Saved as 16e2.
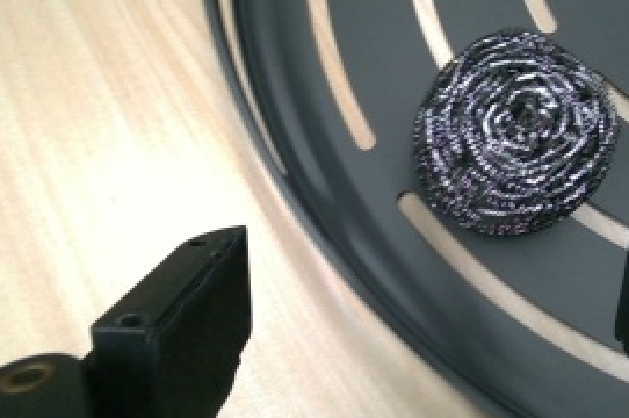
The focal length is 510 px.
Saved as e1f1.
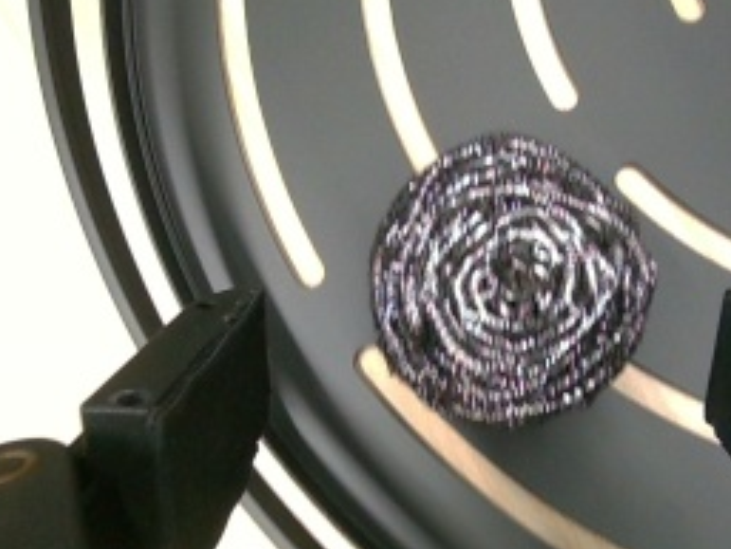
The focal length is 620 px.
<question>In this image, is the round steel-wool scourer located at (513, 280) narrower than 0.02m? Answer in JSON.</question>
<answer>{"estimate": false}</answer>
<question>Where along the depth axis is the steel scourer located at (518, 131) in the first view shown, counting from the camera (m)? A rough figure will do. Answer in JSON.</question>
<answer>{"estimate_m": 0.14}</answer>
